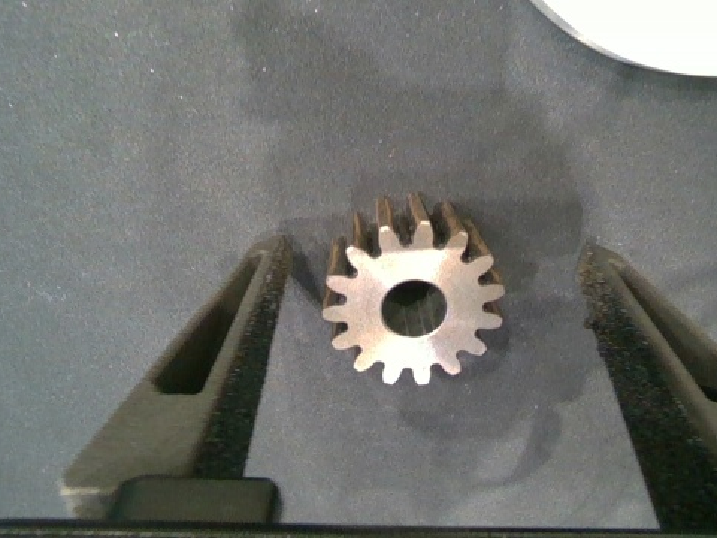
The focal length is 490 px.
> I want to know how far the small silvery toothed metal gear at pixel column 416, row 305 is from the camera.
about 5.0 inches
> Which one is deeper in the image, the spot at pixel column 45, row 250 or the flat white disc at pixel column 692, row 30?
the spot at pixel column 45, row 250
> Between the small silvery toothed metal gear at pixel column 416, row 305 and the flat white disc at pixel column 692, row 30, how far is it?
about 3.5 inches
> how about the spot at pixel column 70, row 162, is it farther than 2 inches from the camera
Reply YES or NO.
YES
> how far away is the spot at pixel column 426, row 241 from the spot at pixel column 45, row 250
about 3.9 inches
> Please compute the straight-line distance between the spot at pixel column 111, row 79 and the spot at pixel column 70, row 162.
about 0.9 inches
